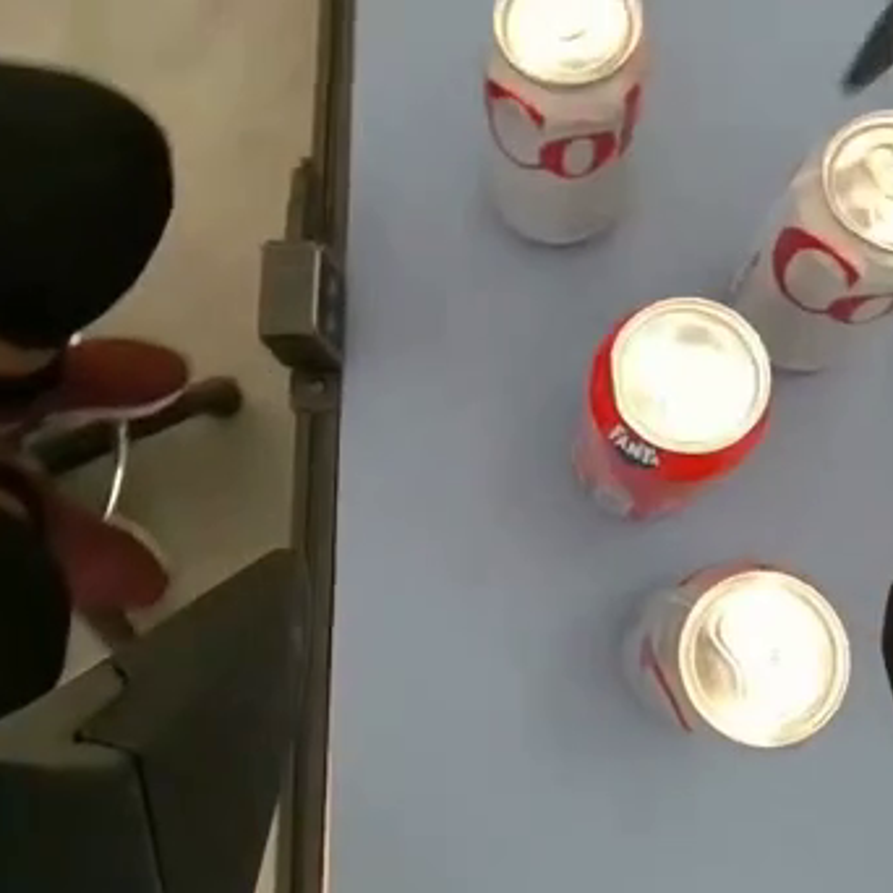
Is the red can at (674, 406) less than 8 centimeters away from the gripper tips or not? No.
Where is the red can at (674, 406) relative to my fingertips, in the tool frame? It's 3.0 centimeters right, 2.1 centimeters down and 16.6 centimeters forward.
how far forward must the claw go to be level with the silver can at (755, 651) I'd say 13.3 centimeters.
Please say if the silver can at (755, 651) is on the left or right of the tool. Pretty sure it's right.
